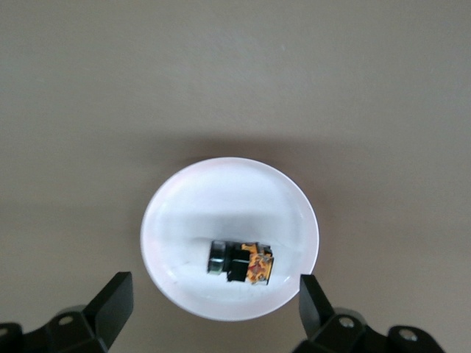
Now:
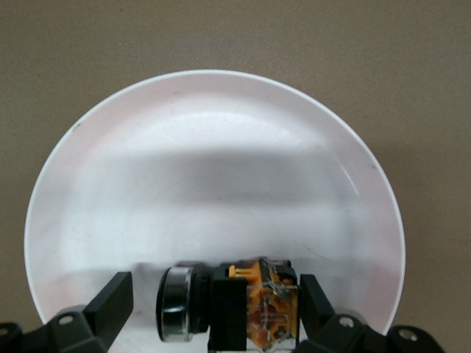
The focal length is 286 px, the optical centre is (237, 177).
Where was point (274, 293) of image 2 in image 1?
[262, 259]
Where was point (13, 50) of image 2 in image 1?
[147, 125]
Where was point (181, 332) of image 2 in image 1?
[218, 270]
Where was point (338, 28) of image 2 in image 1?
[308, 140]
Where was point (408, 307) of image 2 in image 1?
[323, 272]
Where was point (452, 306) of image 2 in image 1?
[343, 274]
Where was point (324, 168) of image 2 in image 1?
[292, 204]
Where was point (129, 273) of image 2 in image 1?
[193, 242]
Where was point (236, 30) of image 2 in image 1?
[261, 133]
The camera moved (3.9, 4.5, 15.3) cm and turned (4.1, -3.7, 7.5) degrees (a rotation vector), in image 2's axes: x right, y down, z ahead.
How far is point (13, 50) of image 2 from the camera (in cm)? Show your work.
Same point in image 1: (147, 125)
Lens distortion: small
With the camera's turn undone = (147, 125) rotated by (-4.1, 3.7, -7.5) degrees = (163, 157)
Parallax in x = 163 - 13 = 150 px
Pixels from centre = 163 - 237 = -74 px
Depth = (focal length * move right - pixels from centre * move ahead) / parallax = (286 * 3.9 - (-74) * 15.3) / 150 = (1115.4 - (-1132.2)) / 150 = 2247.6 / 150 = 15.0 cm
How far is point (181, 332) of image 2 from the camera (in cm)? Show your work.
Same point in image 1: (218, 270)
Lens distortion: small
With the camera's turn undone = (218, 270) rotated by (-4.1, 3.7, -7.5) degrees = (250, 294)
Parallax in x = 250 - 181 = 69 px
Pixels from centre = 250 - 237 = 13 px
Depth = (focal length * move right - pixels from centre * move ahead) / parallax = (286 * 3.9 - 13 * 15.3) / 69 = (1115.4 - 198.9) / 69 = 916.5 / 69 = 13.3 cm
